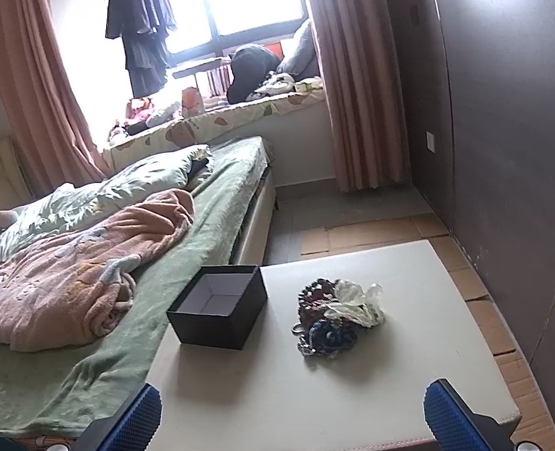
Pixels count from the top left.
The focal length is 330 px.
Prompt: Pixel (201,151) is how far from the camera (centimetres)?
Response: 142 centimetres.

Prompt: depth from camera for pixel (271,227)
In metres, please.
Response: 1.85 metres.

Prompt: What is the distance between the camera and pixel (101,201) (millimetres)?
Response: 1131 millimetres.

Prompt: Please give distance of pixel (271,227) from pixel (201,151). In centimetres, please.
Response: 62 centimetres.

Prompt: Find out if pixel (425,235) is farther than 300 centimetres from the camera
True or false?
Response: False.

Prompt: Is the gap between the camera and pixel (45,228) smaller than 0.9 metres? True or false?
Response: False.

